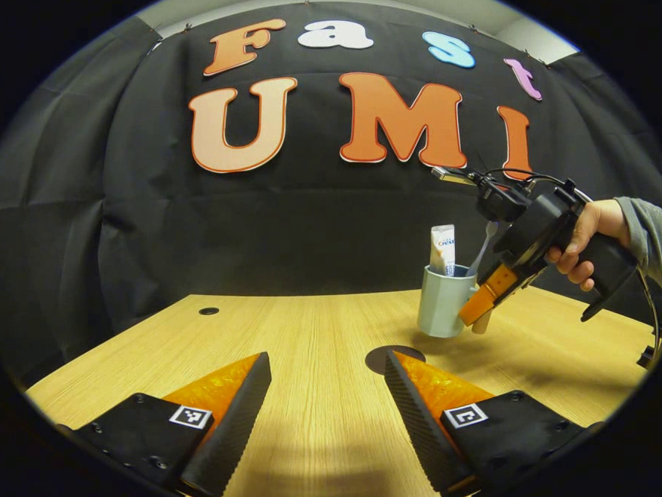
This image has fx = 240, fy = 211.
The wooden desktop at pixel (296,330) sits 42 centimeters from the camera.
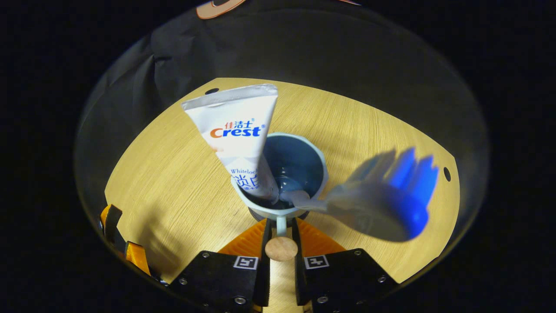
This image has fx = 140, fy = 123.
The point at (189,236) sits 20 centimeters from the camera.
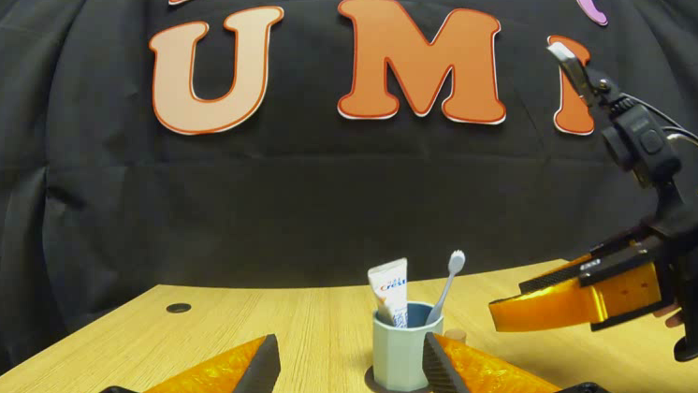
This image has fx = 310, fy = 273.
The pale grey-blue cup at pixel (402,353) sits 27 centimeters from the camera.
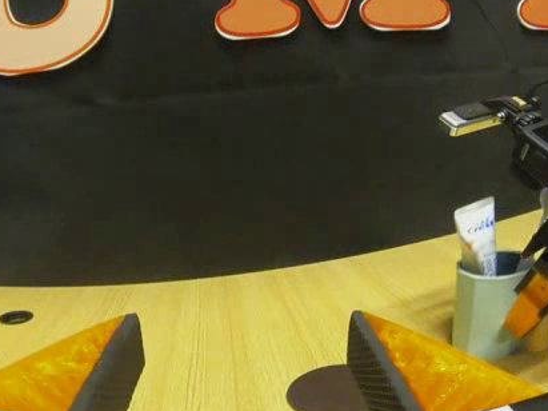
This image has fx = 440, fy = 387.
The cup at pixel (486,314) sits 32 centimeters from the camera.
